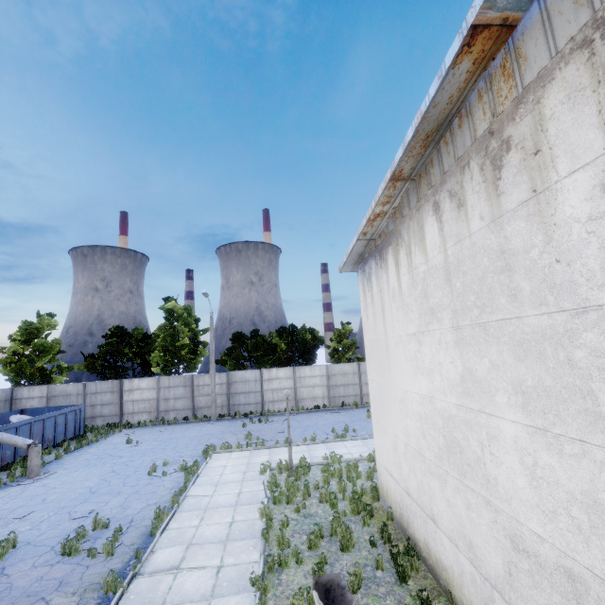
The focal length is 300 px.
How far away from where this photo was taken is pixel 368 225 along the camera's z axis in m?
8.21

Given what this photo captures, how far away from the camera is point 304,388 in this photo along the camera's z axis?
26609 millimetres

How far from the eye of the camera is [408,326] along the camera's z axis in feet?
23.5

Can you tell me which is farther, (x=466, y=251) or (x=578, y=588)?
(x=466, y=251)

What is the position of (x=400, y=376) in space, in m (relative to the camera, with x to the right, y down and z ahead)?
(2.52, 1.91, 7.80)

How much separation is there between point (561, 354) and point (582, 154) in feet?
6.83

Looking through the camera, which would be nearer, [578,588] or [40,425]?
[578,588]

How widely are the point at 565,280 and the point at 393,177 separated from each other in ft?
13.1

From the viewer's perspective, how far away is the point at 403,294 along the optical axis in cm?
737

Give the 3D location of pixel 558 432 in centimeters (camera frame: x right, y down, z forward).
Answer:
(291, 148, 344)

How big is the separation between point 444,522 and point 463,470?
160cm

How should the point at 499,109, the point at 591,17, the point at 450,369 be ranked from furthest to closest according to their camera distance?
1. the point at 450,369
2. the point at 499,109
3. the point at 591,17

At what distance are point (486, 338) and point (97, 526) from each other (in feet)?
40.3

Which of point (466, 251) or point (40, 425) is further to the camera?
point (40, 425)

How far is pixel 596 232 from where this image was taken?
293cm

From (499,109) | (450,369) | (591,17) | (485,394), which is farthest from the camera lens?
(450,369)

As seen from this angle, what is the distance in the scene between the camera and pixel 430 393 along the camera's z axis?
6.29m

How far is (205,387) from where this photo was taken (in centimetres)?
2578

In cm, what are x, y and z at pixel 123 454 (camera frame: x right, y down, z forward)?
(-1017, 861, 1717)

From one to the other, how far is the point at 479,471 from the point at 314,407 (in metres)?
22.5

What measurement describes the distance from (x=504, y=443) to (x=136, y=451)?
19.4 meters

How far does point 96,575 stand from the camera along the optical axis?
7.43 m

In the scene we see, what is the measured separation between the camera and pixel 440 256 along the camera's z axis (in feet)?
18.6
